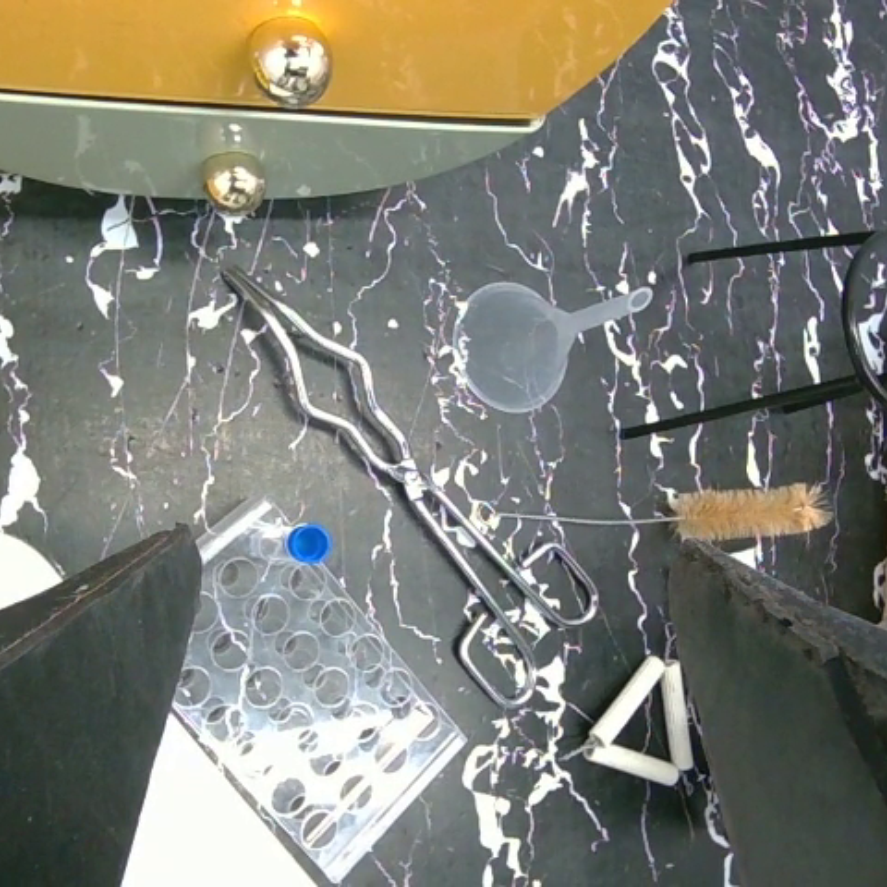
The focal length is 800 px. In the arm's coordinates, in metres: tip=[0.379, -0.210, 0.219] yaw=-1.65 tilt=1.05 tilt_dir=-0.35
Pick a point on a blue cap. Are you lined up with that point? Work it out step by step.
Blue cap: pixel (309, 536)
Where the gripper would land if lowered straight down: (228, 542)
Gap right in the picture ~ 0.011 m
Gap up in the picture ~ 0.002 m
Picture right, in the arm's axes = (cos(yaw), sin(yaw)) = (cos(-1.65), sin(-1.65)) = (-0.079, -0.997)
Picture up, in the arm's axes = (-sin(yaw), cos(yaw)) = (0.997, -0.079)
Move = gap right * picture right + gap up * picture up = 0.011 * (-0.079, -0.997) + 0.002 * (0.997, -0.079) = (0.001, -0.011) m
New position = tip + move = (0.379, -0.210) + (0.001, -0.011) = (0.380, -0.221) m
Length of the move = sqrt(0.001**2 + (-0.011)**2) = 0.011 m
Lined up (within 0.02 m)? 0.011 < 0.02, so yes
